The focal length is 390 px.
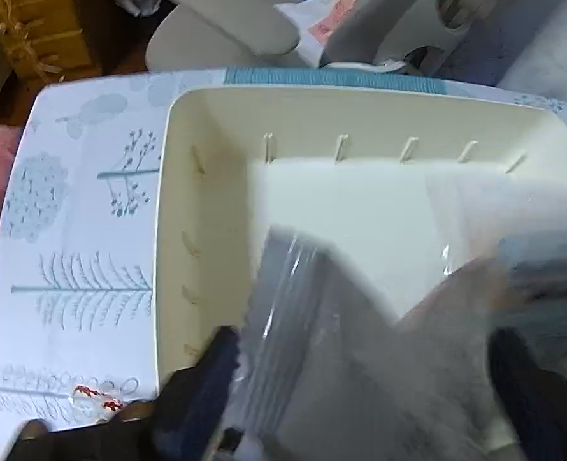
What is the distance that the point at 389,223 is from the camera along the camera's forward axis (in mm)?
318

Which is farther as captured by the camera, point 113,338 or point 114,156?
point 114,156

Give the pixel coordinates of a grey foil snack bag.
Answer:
(339, 412)

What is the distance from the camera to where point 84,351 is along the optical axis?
27.0 centimetres

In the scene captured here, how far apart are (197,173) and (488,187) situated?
266 mm

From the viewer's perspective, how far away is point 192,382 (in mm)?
86

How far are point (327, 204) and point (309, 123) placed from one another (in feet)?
0.226

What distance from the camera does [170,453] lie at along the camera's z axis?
0.236 feet

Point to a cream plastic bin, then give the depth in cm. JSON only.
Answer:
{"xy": [211, 195], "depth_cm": 31.6}

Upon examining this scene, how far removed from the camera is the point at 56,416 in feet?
0.815

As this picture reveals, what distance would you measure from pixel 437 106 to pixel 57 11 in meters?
1.140

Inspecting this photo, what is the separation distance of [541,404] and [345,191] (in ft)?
0.885

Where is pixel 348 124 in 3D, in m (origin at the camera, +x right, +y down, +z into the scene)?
(0.049, -0.082, 0.294)

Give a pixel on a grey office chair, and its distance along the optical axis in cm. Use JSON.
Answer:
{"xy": [396, 10], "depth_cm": 36.7}

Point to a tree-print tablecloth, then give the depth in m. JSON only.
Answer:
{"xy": [71, 246], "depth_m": 0.299}

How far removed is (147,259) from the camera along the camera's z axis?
299 mm

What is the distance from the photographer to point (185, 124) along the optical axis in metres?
0.263

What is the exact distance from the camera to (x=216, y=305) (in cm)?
28.4

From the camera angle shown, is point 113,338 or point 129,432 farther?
point 113,338

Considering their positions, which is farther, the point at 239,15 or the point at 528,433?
the point at 239,15

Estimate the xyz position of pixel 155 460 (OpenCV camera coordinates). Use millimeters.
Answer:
(-30, 48, 71)
